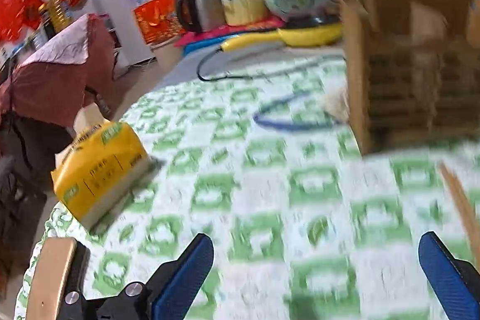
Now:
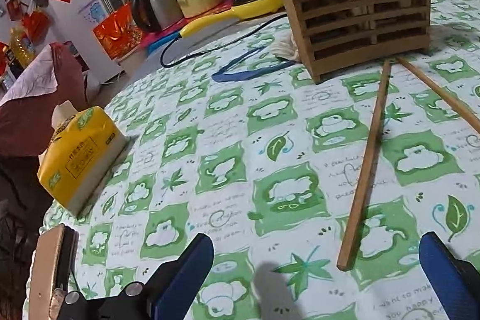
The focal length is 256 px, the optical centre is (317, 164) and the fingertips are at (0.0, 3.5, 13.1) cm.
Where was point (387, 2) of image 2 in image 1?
[450, 87]
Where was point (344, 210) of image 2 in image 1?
[375, 313]
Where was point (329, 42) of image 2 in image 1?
[386, 121]
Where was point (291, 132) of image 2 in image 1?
[334, 216]
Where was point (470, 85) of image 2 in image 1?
out of view
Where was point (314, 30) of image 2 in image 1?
[375, 107]
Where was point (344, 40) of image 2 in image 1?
[402, 121]
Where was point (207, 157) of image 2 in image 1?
[243, 219]
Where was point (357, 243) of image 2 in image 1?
out of view
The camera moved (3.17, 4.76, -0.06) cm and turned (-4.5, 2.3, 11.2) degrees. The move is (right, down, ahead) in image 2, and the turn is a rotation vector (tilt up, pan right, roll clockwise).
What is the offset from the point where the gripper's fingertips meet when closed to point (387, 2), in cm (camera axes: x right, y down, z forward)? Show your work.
Same point in image 1: (450, 87)
Lens distortion: too large to triangulate
Estimated depth ≈ 20.7 cm
Right of the camera ≈ 6.9 cm
Down from the camera ≈ -15.8 cm
From the fingertips = (right, down, depth) − fingertips = (6.9, -15.8, 20.7) − (0.0, 3.5, 13.1) = (6.9, -19.3, 7.6) cm
Between the fingers? no
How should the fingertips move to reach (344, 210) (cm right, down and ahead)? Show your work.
Same point in image 1: (375, 313)
Lens distortion: too large to triangulate
Estimated depth ≈ 14.8 cm
Right of the camera = (x − centre x) × depth ÷ focal length = (344 − 317) × 14.8 ÷ 256 = 1.6 cm
Down from the camera = (y − centre y) × depth ÷ focal length = (210 − 164) × 14.8 ÷ 256 = 2.7 cm
From the fingertips = (right, down, depth) − fingertips = (1.6, 2.7, 14.8) − (0.0, 3.5, 13.1) = (1.6, -0.8, 1.7) cm
Between the fingers? no
